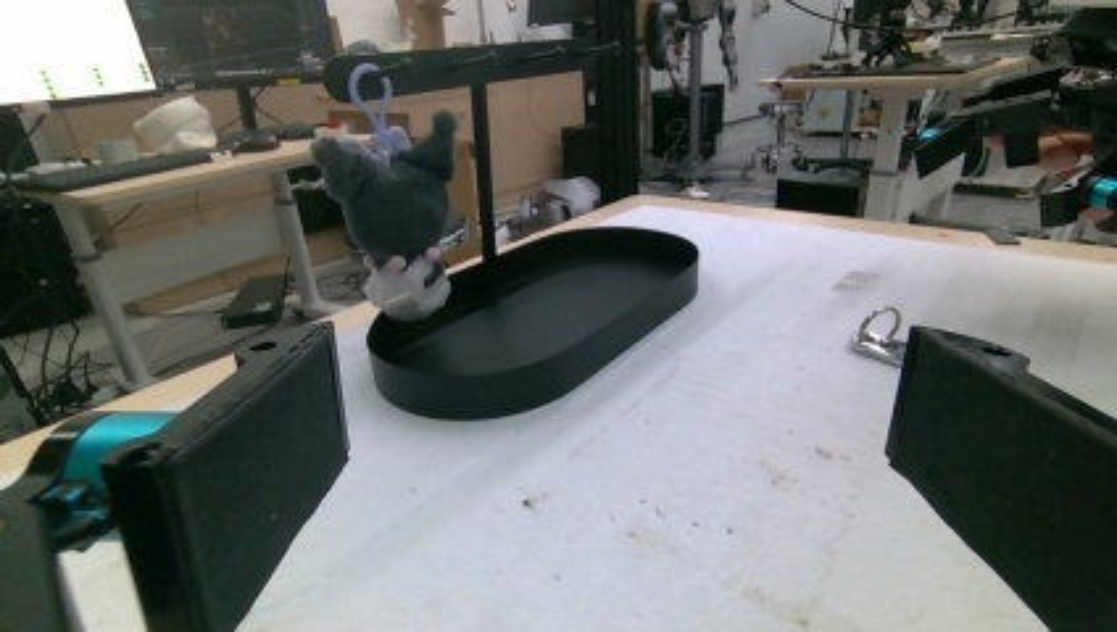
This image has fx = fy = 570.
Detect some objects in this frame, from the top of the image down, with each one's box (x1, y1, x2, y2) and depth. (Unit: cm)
1. computer monitor: [0, 0, 155, 105]; 127.1 cm
2. computer monitor: [126, 0, 335, 92]; 152.9 cm
3. black metal stand: [324, 40, 622, 266]; 35.1 cm
4. white desk: [759, 58, 1030, 224]; 189.4 cm
5. dark plush toy keychain: [311, 63, 456, 321]; 33.3 cm
6. white desk: [34, 140, 337, 390]; 153.0 cm
7. computer keyboard: [13, 150, 213, 192]; 117.0 cm
8. white desk: [242, 198, 1117, 632]; 27.2 cm
9. black oval tray: [366, 226, 698, 419]; 43.0 cm

